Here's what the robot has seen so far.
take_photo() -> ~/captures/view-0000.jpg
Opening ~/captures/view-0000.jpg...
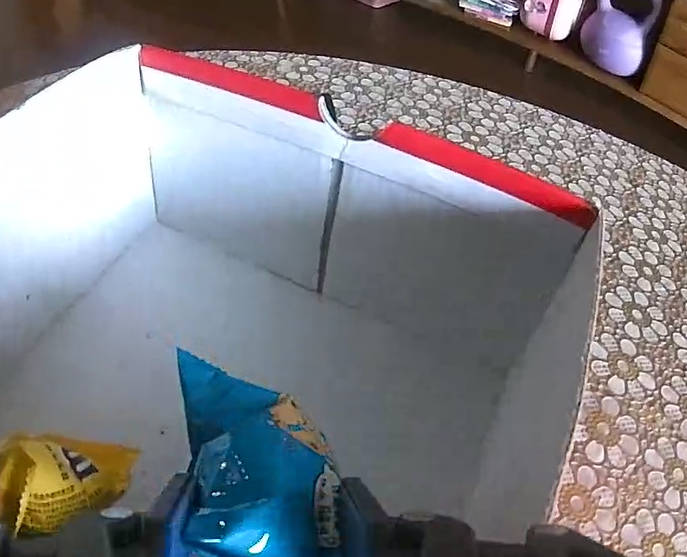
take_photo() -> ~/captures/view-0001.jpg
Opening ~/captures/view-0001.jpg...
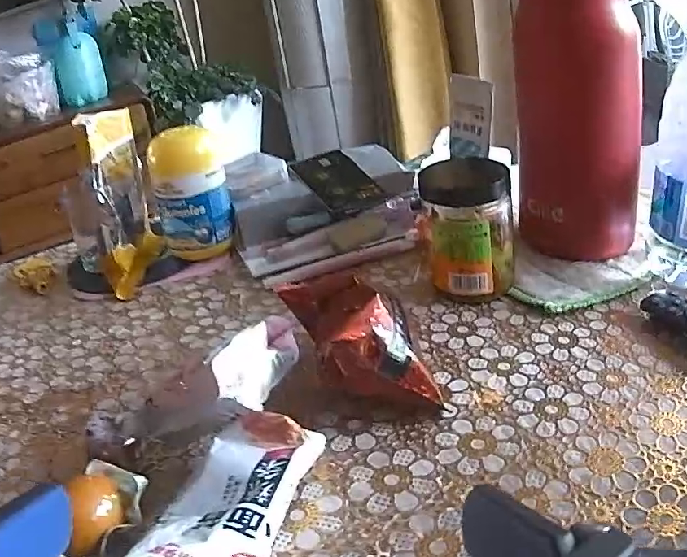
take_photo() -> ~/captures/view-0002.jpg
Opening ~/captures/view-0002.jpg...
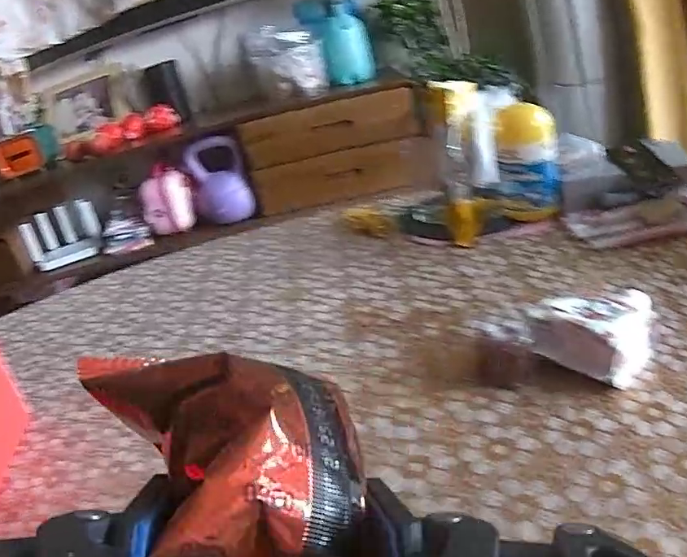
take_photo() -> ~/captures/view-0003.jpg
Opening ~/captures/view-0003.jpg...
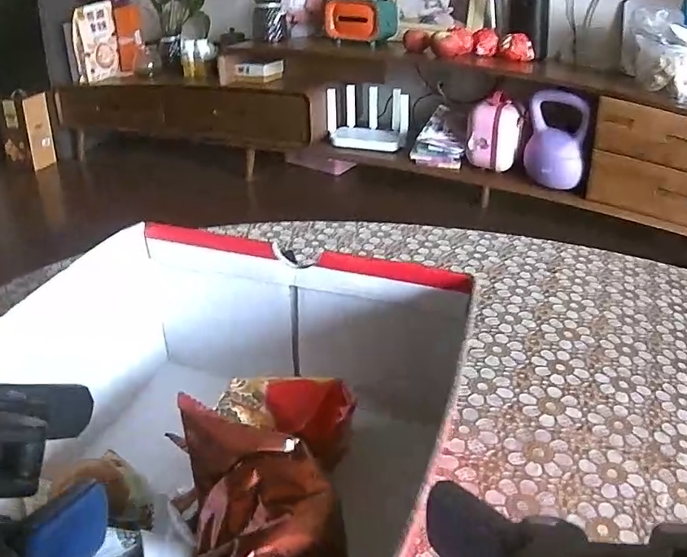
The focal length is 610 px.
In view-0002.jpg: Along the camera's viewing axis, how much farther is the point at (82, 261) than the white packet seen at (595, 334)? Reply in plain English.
Depth-wise, the point at (82, 261) exceeds the white packet seen at (595, 334) by 57.6 in.
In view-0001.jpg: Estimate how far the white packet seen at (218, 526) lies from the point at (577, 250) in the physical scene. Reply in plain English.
Between the point at (577, 250) and the white packet seen at (218, 526), the distance is 13.0 in.
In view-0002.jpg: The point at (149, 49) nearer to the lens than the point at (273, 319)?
no
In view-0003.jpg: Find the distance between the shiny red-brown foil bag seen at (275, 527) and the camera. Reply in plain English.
In camera coordinates, the shiny red-brown foil bag seen at (275, 527) has a depth of 7.1 in.
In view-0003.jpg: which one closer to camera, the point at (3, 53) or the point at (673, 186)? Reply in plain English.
The nearer to the camera, of the point at (3, 53) and the point at (673, 186), is the point at (673, 186).
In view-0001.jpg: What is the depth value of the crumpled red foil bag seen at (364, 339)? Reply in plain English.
As far as I can tell, the crumpled red foil bag seen at (364, 339) is 11.5 in from the camera.
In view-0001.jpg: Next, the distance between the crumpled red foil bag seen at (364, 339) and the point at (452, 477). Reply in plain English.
distance from the crumpled red foil bag seen at (364, 339) to the point at (452, 477) is roughly 3.1 in
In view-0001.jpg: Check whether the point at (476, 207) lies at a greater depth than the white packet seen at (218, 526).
yes
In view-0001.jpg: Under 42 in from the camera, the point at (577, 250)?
yes
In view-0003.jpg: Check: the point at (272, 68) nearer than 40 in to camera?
no
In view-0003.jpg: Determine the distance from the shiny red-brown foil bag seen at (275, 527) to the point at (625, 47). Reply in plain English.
The segment joining the shiny red-brown foil bag seen at (275, 527) and the point at (625, 47) has a length of 68.3 in.
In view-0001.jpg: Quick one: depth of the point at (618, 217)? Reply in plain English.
The point at (618, 217) appears at a camera distance of 16.4 in.
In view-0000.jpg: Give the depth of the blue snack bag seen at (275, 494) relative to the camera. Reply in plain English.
The distance from the camera to the blue snack bag seen at (275, 494) is 4.7 in.
